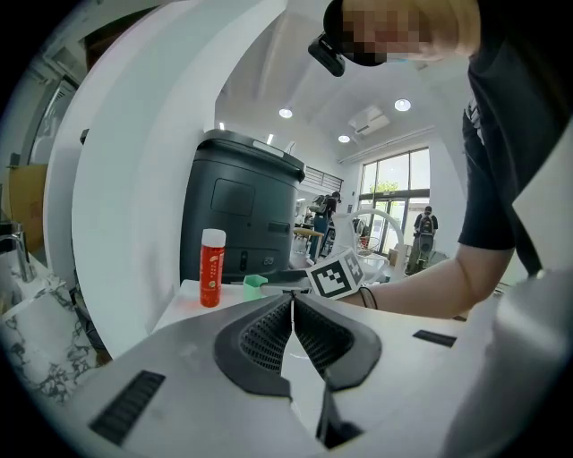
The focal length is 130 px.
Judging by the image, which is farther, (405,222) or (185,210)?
(405,222)

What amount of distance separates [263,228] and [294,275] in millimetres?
313

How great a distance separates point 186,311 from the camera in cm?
25.8

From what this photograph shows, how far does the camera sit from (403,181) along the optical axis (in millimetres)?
4090

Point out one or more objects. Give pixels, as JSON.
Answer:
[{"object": "green cup", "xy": [254, 284]}]

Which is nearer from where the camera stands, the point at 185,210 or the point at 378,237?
the point at 185,210

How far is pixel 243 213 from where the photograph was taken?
51.7 centimetres

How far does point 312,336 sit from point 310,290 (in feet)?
0.502

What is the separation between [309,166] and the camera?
6.018m

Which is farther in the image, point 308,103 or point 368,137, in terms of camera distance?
point 368,137

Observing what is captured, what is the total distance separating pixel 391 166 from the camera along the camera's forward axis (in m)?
4.561

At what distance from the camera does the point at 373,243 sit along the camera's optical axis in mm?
5213

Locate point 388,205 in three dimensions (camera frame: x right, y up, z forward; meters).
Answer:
(4.072, 0.929, 4.770)

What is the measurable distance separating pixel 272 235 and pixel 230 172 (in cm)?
31.8

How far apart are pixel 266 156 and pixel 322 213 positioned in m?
2.471

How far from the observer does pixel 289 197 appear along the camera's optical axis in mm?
624

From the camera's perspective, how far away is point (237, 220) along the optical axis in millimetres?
509

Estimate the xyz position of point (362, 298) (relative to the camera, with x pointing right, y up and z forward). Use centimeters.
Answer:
(12.5, -12.0, 19.7)
